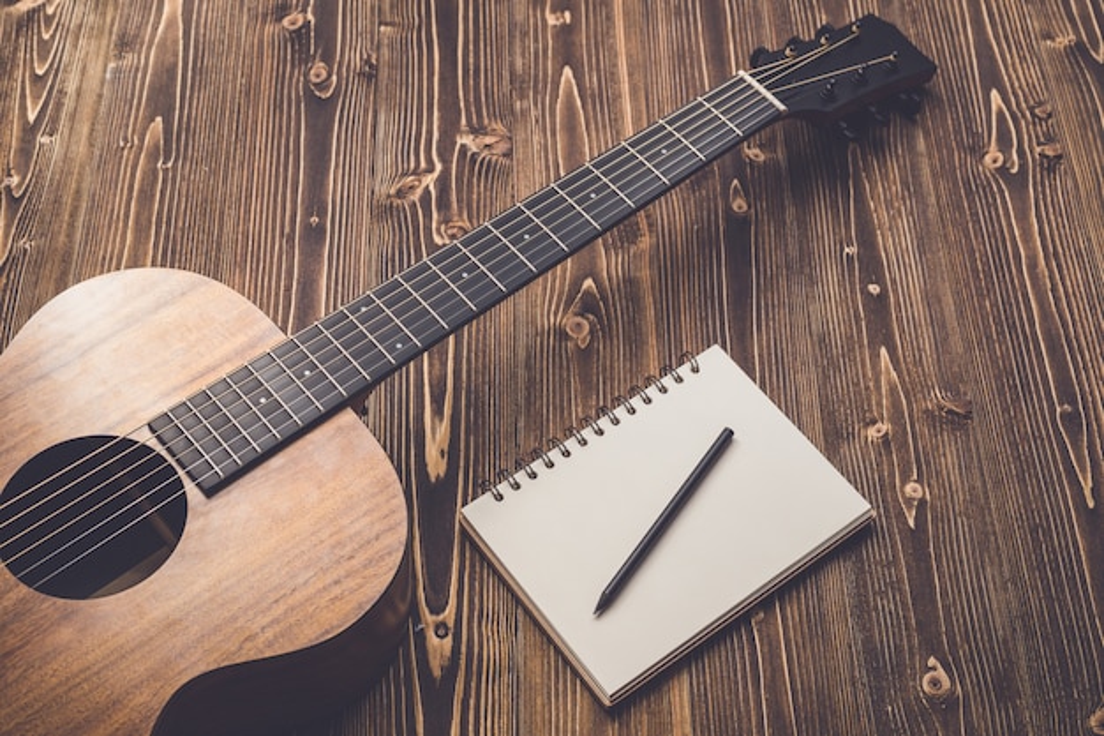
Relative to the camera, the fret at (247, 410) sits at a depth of 107.7 centimetres.
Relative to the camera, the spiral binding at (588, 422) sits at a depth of 119.9 centimetres.
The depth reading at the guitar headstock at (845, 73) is 127.1 centimetres.
